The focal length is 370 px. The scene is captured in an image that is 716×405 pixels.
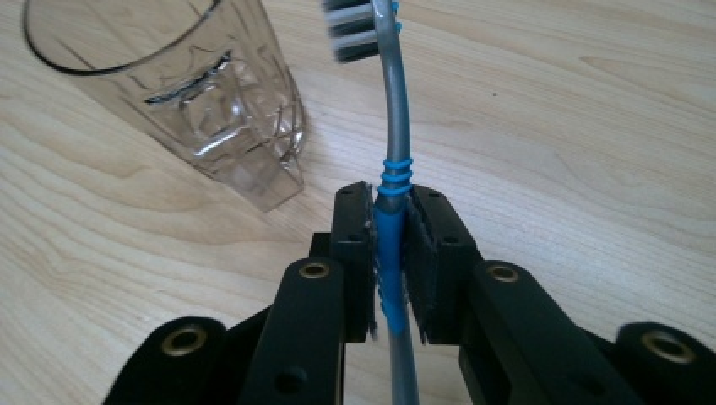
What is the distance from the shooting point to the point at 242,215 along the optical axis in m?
0.20

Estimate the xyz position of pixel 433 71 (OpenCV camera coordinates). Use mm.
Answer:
(44, -75, 212)

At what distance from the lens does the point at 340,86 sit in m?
0.22

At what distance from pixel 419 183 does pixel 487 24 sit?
0.11 m

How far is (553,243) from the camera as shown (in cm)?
17.1

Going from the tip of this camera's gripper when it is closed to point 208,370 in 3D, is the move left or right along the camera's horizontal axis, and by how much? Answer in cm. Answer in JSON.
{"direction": "left", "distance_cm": 3.0}

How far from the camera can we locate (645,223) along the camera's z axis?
0.551ft

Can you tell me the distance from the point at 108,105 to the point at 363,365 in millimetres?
144

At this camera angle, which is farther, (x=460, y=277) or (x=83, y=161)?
(x=83, y=161)

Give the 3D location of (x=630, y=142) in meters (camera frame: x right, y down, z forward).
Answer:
(0.136, -0.030, 0.181)

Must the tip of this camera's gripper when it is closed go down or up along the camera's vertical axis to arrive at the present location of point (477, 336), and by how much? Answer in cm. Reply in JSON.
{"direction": "down", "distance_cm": 2.0}

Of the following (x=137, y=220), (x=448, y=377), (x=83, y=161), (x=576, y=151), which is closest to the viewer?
(x=448, y=377)

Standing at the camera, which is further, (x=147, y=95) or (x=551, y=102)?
(x=551, y=102)

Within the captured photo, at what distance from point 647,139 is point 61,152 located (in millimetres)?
337

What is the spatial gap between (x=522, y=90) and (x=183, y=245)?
0.666ft

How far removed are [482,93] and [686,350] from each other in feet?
0.56

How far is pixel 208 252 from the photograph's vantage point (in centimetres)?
19.4

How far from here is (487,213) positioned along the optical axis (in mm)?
180

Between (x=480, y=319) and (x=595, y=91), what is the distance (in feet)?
0.59

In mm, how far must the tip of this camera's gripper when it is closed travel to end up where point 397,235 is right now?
14

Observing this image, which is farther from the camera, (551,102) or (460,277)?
(551,102)

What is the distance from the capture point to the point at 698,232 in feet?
0.54

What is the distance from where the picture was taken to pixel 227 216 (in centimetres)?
19.9

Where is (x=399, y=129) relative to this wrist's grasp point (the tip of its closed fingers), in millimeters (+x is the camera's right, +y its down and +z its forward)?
(1, -24, -22)

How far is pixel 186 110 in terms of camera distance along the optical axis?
4.91 inches

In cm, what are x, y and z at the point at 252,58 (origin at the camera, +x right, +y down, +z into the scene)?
(-3.9, -5.4, 13.6)

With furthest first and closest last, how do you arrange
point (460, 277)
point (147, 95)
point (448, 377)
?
point (448, 377) → point (147, 95) → point (460, 277)
